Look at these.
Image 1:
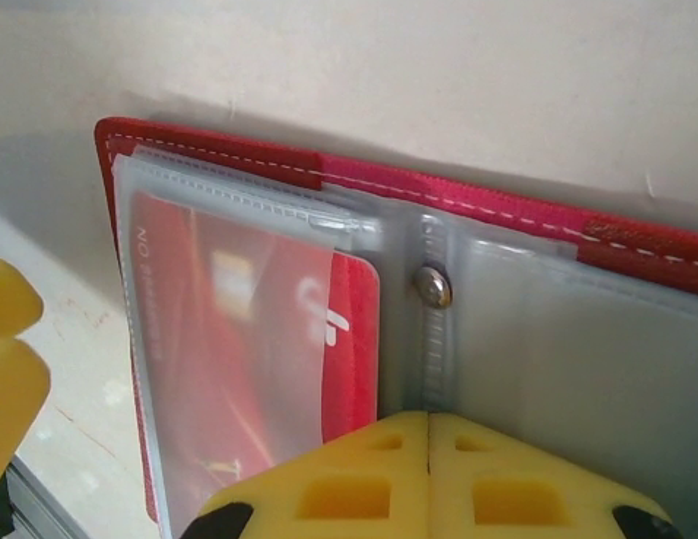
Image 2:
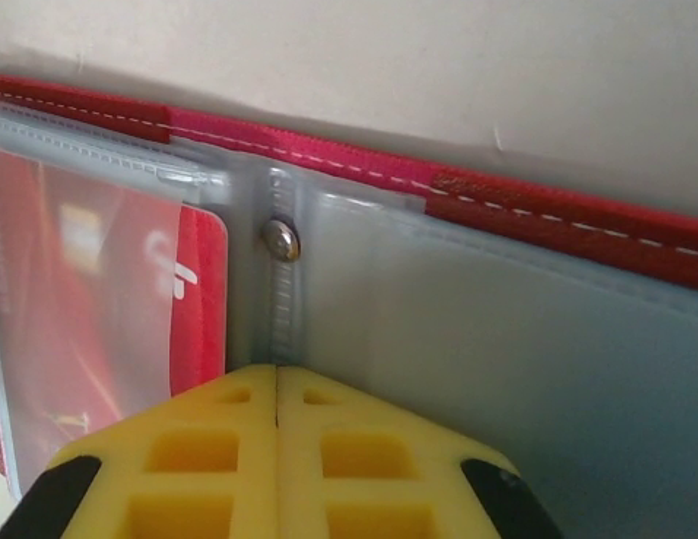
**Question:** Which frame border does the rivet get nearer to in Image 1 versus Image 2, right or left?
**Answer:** Right.

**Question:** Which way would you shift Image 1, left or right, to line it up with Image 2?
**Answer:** Left.

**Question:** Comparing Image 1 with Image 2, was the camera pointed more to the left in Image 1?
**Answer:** Yes.

